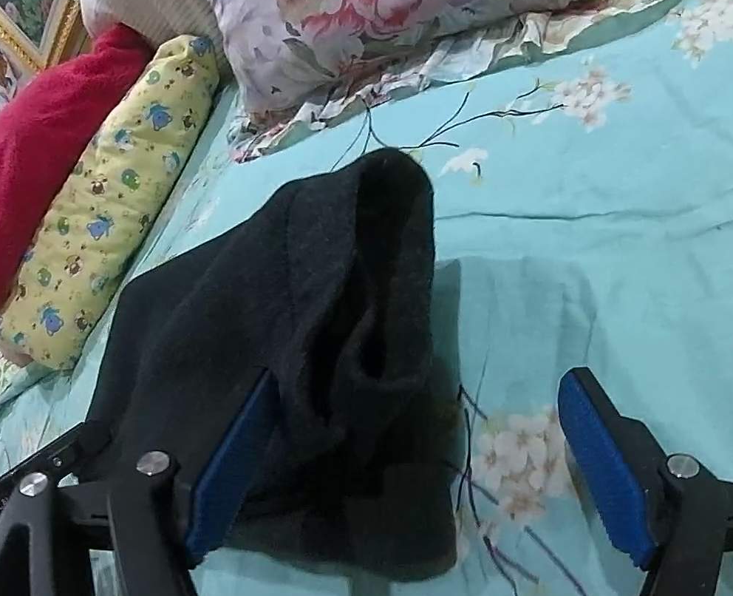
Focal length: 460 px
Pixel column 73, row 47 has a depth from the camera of 89.4 cm.
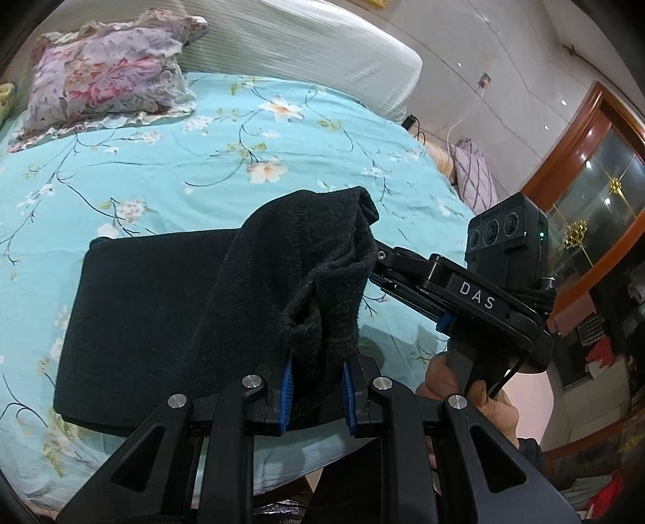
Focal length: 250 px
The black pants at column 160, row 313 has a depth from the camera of 17.6 cm.
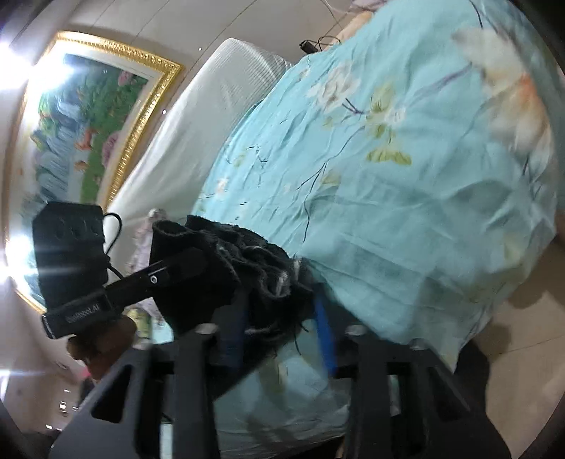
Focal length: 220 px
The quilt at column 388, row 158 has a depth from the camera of 9.9 cm.
